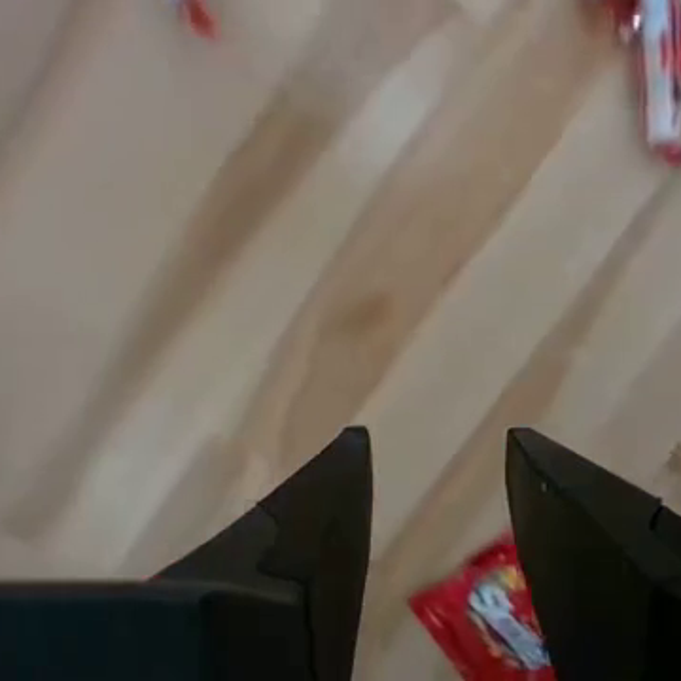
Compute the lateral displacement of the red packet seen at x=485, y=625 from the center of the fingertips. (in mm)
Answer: Right 34 mm
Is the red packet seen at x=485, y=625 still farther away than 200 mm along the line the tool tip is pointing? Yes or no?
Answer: No
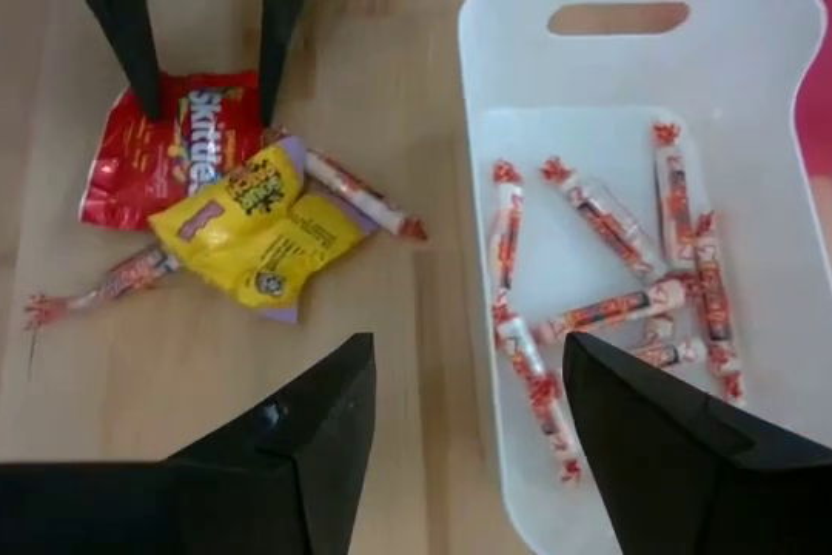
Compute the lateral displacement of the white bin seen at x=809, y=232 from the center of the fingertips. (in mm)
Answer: Right 133 mm
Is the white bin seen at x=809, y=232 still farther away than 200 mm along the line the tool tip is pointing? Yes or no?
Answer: No
